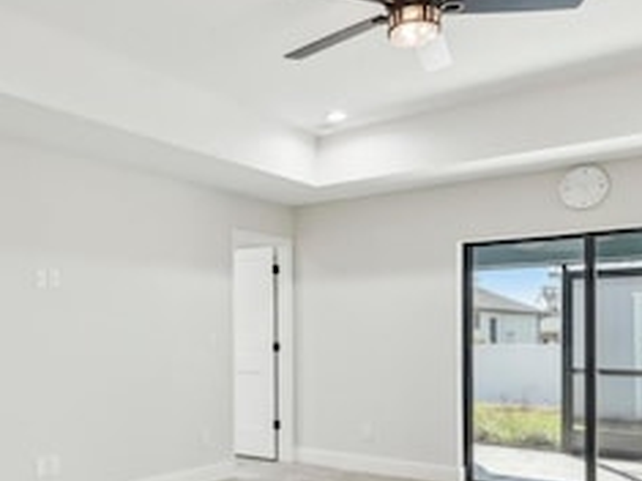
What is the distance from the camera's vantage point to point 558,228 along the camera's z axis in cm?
609

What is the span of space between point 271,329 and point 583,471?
3.01 meters

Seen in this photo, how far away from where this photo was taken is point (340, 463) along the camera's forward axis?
6701 millimetres

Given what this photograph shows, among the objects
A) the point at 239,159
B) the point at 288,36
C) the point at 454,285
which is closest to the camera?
the point at 288,36

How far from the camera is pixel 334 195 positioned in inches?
268

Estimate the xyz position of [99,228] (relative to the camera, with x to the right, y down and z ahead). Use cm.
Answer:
(-166, -8, 503)

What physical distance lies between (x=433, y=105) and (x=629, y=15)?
1.60 meters

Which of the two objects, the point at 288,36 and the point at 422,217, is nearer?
the point at 288,36

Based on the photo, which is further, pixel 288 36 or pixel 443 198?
pixel 443 198

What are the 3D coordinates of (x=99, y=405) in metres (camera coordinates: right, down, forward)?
(-1.64, 1.22, 4.85)

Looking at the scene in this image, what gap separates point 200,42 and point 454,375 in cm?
359

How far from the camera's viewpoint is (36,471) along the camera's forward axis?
4.31 m

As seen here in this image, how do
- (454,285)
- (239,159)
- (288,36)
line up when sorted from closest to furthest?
(288,36), (239,159), (454,285)

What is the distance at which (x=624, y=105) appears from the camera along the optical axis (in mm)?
5234

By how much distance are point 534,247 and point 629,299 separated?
0.79m

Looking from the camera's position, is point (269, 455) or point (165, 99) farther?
point (269, 455)

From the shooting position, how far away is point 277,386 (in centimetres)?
707

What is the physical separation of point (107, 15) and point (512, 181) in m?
3.71

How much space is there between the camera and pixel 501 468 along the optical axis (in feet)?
20.8

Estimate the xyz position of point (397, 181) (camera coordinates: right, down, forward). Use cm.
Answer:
(57, -45, 635)

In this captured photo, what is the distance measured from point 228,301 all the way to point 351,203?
1593 millimetres

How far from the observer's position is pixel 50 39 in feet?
12.8

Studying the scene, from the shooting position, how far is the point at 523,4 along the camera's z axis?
339 centimetres
